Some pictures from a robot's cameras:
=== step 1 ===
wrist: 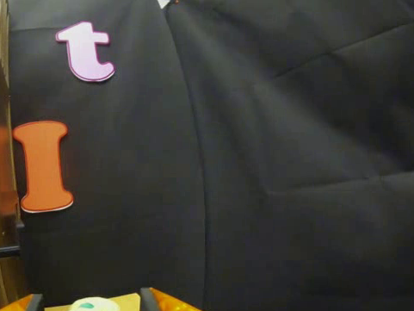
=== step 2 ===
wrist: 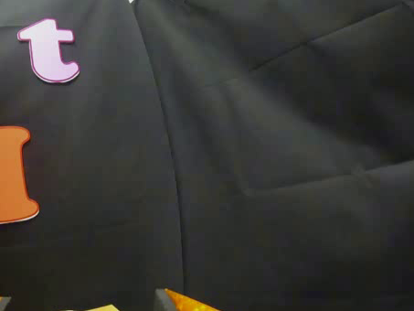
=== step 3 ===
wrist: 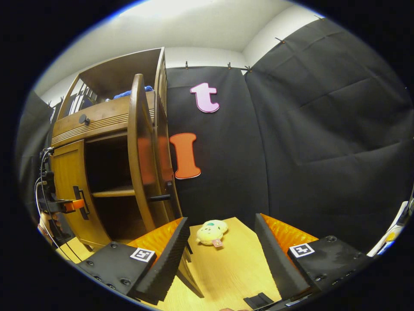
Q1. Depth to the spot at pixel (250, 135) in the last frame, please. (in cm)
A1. 100.6 cm.

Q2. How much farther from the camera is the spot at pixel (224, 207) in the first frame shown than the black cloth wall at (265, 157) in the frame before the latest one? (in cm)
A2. 14.7 cm.

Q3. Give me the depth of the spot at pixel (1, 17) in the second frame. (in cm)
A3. 81.0 cm.

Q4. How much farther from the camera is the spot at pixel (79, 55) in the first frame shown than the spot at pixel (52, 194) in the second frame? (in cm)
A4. 14.2 cm.

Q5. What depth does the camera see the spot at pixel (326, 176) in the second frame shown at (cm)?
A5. 73.1 cm.

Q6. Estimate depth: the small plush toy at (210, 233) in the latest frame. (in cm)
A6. 52.1 cm.

